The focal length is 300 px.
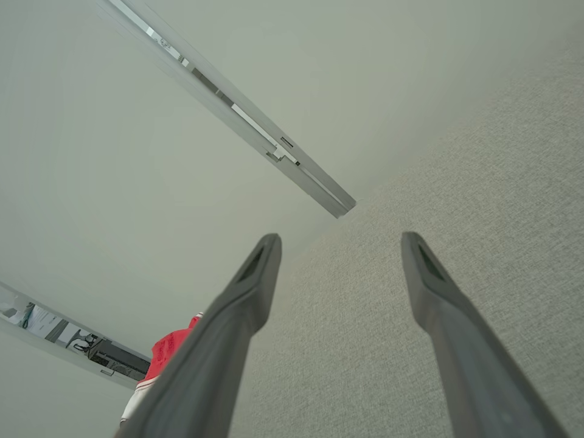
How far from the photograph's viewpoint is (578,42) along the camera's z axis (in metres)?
0.294

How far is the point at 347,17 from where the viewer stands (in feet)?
1.957

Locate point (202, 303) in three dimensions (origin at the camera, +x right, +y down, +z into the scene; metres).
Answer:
(-0.296, 0.283, 1.046)

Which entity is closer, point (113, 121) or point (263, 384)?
point (263, 384)

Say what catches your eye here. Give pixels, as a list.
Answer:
- garment (169,350)

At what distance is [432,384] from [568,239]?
0.441ft

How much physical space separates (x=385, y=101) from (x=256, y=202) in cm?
42.1

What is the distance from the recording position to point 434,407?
18.4 centimetres

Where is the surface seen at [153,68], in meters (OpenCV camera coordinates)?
(-0.306, -0.336, 0.699)

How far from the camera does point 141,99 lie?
73.6 cm

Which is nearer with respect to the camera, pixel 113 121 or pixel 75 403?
pixel 113 121

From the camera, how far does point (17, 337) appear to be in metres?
0.882

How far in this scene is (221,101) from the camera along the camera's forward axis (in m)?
0.720

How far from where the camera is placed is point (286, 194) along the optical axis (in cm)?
81.7

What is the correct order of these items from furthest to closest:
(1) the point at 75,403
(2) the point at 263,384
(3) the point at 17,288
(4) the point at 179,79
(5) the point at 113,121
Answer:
(3) the point at 17,288 > (1) the point at 75,403 > (5) the point at 113,121 > (4) the point at 179,79 > (2) the point at 263,384

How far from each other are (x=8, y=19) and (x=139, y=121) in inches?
13.14

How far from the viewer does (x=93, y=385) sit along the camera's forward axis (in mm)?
922

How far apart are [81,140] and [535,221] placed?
0.951 m
